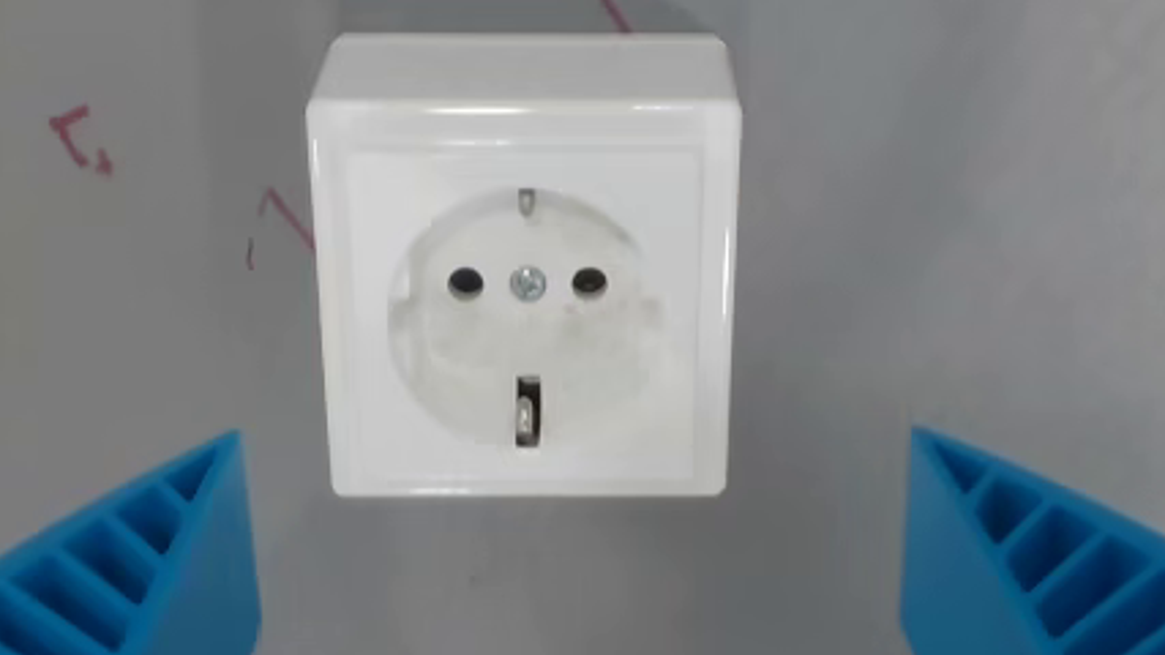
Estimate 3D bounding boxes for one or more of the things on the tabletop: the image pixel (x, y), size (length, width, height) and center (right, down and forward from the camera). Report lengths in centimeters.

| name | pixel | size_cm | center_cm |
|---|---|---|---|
| white power socket | [525, 244] | [6.1, 5.9, 5.0] | [-0.9, -1.3, 26.2] |

